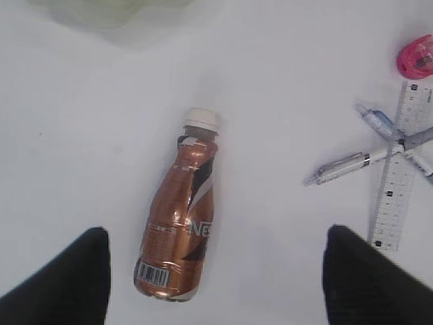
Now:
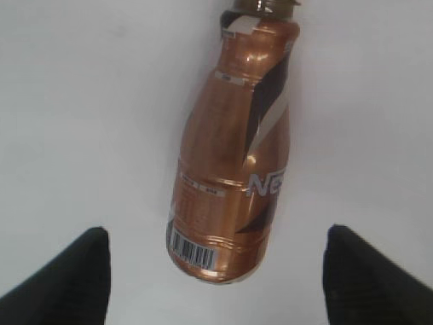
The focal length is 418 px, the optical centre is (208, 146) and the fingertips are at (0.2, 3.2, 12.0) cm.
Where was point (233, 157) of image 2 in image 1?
[182, 209]
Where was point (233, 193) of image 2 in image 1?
[181, 231]
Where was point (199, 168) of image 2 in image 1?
[161, 217]
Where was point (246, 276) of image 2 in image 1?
[186, 299]
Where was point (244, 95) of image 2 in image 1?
[189, 175]
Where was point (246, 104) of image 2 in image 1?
[190, 180]
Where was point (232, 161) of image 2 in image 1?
[181, 211]
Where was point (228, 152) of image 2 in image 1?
[178, 206]
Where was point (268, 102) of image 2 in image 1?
[201, 181]
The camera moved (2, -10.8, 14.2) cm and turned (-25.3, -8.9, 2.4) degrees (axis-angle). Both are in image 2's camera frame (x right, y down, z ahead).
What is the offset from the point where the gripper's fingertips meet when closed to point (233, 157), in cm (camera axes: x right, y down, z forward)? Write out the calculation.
Same point in image 1: (182, 209)
Lens distortion: small
Corrected for the turn = (182, 209) rotated by (25.3, 8.9, -2.4) degrees = (247, 20)
Shift in y = 20 - 157 = -137 px
Pixels from centre = 20 - 146 = -126 px
Depth = (focal length · move down - pixels from centre · move ahead) / shift = (418 · (-10.8) - (-126) · 14.2) / (-137) = (-4514.4 - (-1789.2)) / (-137) = -2725.2 / (-137) = 19.9 cm
Right of the camera = (x - centre x) · depth / focal length = (233 - 208) · 19.9 / 418 = 1.2 cm
Down from the camera = (y - centre y) · depth / focal length = (157 - 146) · 19.9 / 418 = 0.5 cm
From the fingertips = (right, down, depth) - fingertips = (1.2, 0.5, 19.9) - (0.2, 3.2, 12.0) = (1.0, -2.7, 7.9) cm
If I closed now, would that point be between the fingertips? no
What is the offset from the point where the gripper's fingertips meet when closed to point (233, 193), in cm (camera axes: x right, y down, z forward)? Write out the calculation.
Same point in image 1: (181, 231)
Lens distortion: small
Corrected for the turn = (181, 231) rotated by (25.3, 8.9, -2.4) degrees = (247, 43)
Shift in y = 43 - 193 = -150 px
Pixels from centre = 43 - 146 = -103 px
Depth = (focal length · move down - pixels from centre · move ahead) / shift = (418 · (-10.8) - (-103) · 14.2) / (-150) = (-4514.4 - (-1462.6)) / (-150) = -3051.8 / (-150) = 20.3 cm
Right of the camera = (x - centre x) · depth / focal length = (233 - 208) · 20.3 / 418 = 1.2 cm
Down from the camera = (y - centre y) · depth / focal length = (193 - 146) · 20.3 / 418 = 2.3 cm
From the fingertips = (right, down, depth) - fingertips = (1.2, 2.3, 20.3) - (0.2, 3.2, 12.0) = (1.0, -0.9, 8.3) cm
If I closed now, would that point be between the fingertips? no
